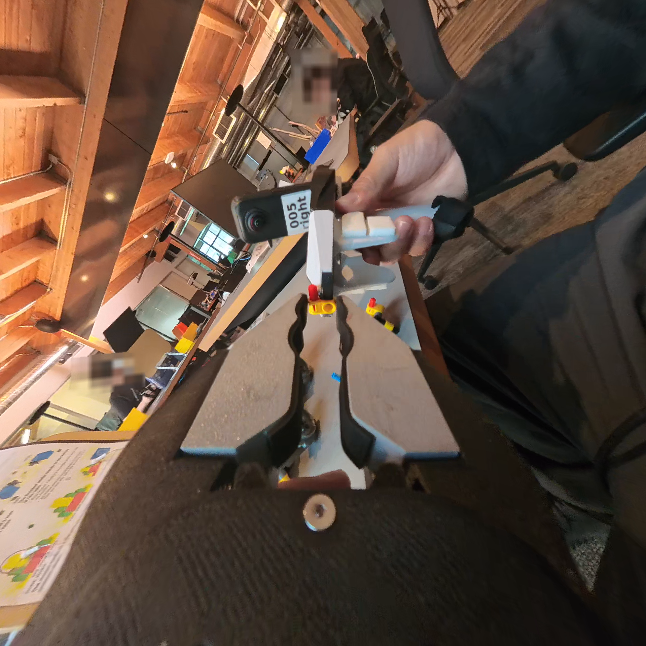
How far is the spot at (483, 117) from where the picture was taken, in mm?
Maybe 202 mm.
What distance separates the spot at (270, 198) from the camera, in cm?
It's 25.3 cm away.
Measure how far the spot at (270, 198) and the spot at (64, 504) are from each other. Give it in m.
Close to 0.606 m.
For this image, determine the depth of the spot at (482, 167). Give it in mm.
Estimated at 216 mm.
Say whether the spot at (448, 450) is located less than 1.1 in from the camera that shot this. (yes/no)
no
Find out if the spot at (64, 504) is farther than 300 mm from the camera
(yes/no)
yes
